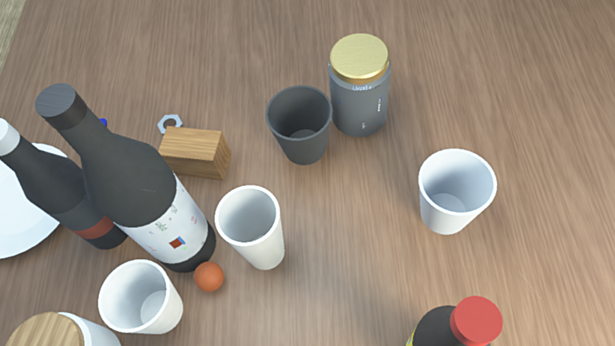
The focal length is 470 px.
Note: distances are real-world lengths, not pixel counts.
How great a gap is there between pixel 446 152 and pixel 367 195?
0.122 metres

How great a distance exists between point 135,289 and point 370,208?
11.81 inches

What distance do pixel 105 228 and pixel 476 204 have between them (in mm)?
442

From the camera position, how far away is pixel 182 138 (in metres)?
0.608

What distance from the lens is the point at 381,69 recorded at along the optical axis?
1.786ft

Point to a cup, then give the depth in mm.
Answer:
(454, 189), 583 mm

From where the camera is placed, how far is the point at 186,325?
1.799 ft

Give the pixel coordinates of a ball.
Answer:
(208, 276)

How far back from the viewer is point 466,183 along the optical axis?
1.841ft

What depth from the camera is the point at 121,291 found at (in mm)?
523

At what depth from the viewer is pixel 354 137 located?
0.653 meters

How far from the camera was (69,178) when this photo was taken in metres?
0.488

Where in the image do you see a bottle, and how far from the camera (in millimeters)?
(131, 184), 406 millimeters

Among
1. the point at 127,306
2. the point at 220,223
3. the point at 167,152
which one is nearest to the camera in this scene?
the point at 220,223

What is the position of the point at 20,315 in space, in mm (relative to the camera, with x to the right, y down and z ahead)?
(-355, 176, 573)

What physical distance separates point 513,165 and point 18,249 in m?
0.647

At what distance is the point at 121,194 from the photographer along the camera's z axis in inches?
15.98

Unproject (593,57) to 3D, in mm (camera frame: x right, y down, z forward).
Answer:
(408, -165, 680)

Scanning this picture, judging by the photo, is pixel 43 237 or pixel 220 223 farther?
pixel 43 237
